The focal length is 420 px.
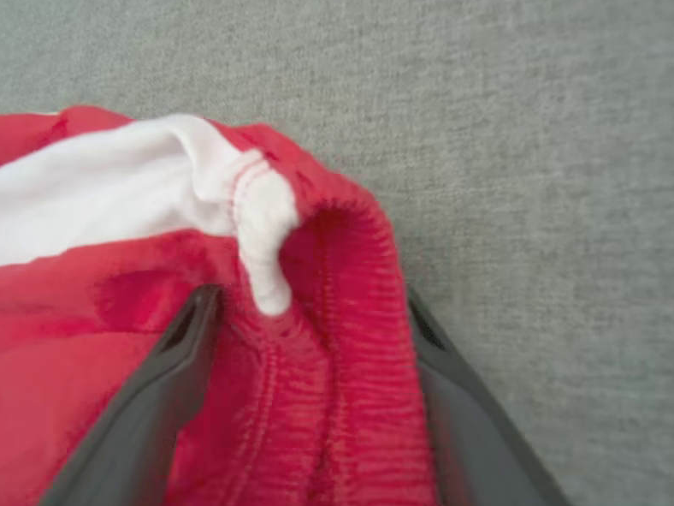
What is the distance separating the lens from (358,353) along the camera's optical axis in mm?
86

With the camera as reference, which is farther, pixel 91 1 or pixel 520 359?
pixel 91 1

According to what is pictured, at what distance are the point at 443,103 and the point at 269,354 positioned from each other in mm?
69

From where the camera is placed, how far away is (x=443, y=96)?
0.101 m

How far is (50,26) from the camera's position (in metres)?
0.167

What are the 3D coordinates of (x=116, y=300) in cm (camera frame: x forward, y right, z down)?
(10.0, -5.5, 1.2)

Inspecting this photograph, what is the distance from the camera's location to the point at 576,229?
0.283 feet

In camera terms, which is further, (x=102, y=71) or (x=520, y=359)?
(x=102, y=71)

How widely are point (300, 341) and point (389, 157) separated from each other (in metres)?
0.047

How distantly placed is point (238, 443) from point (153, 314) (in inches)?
1.50

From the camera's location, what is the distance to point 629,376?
7.9 centimetres

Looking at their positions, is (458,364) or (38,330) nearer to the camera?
(458,364)

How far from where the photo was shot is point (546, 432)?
0.081 m

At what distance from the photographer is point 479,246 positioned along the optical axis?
0.299 ft

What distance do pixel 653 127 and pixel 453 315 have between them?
5.2cm

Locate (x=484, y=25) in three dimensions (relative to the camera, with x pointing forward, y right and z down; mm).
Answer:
(102, 34, -53)

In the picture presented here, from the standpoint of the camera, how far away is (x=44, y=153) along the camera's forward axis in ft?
0.340

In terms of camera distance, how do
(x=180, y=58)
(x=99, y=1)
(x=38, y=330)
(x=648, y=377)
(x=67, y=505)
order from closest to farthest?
(x=67, y=505), (x=648, y=377), (x=38, y=330), (x=180, y=58), (x=99, y=1)

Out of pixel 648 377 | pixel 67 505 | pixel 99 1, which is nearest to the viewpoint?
pixel 67 505

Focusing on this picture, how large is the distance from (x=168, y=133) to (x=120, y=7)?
0.104m

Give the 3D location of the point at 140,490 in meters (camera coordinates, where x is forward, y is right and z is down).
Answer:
(0.060, -0.030, 0.036)

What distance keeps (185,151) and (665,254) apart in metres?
0.094

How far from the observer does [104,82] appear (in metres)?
0.143
